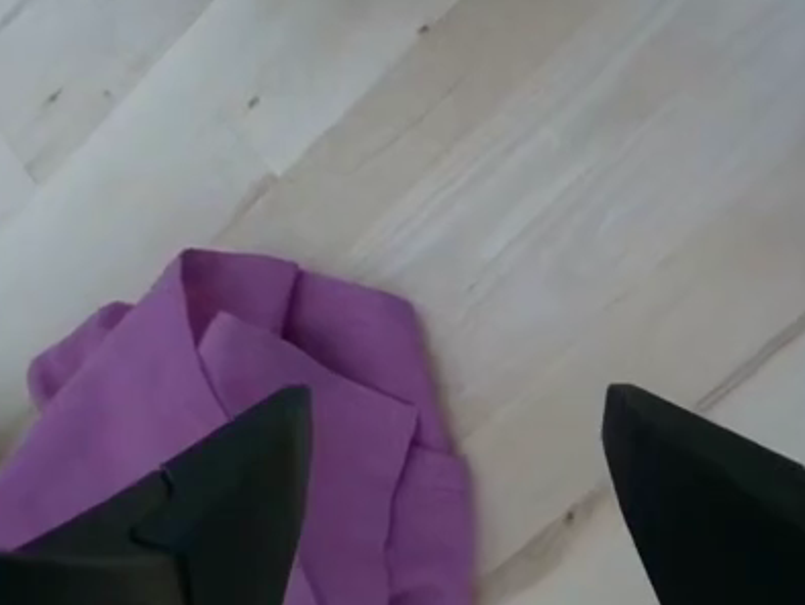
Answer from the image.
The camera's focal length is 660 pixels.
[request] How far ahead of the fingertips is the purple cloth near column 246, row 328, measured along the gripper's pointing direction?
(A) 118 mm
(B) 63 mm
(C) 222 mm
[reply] (A)
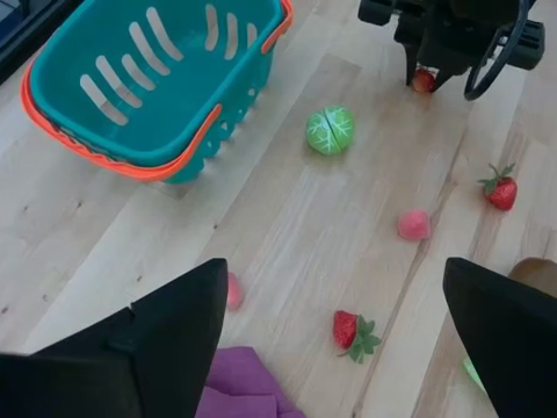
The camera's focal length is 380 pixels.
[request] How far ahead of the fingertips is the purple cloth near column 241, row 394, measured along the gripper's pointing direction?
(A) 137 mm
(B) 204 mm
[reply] (A)
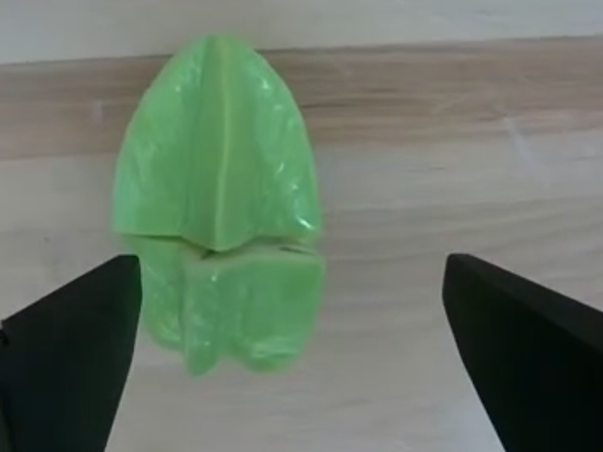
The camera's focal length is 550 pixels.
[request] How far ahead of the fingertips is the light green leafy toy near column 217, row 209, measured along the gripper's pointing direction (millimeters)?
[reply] 6 mm
